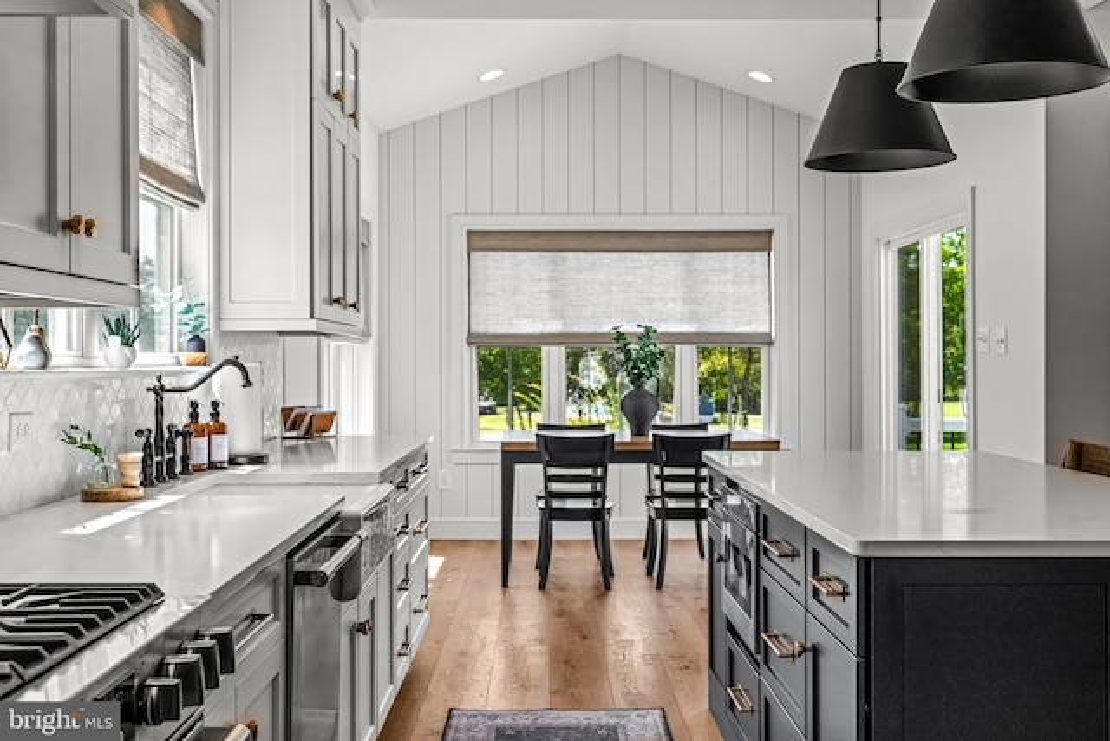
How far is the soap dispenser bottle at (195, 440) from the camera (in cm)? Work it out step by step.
Edge pixels: (191, 400), (202, 471)
Real size: about 22.5 cm
Apparent size = sqrt((202 - 191)^2 + (471 - 400)^2) = 72 px
Focal length: about 1040 px
Distance from the camera = focal length * real size / apparent size = 1040 * 22.5 / 72 = 325.0 cm
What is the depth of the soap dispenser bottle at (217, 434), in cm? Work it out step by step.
Edge pixels: (217, 400), (219, 468)
Real size: about 21.5 cm
Apparent size = sqrt((219 - 217)^2 + (468 - 400)^2) = 68 px
Distance from the camera = focal length * real size / apparent size = 1040 * 21.5 / 68 = 328.8 cm
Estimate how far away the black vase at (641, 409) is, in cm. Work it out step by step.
Edge pixels: (639, 381), (639, 436)
Real size: about 33.9 cm
Apparent size = 436 - 381 = 55 px
Distance from the camera = focal length * real size / apparent size = 1040 * 33.9 / 55 = 641.0 cm
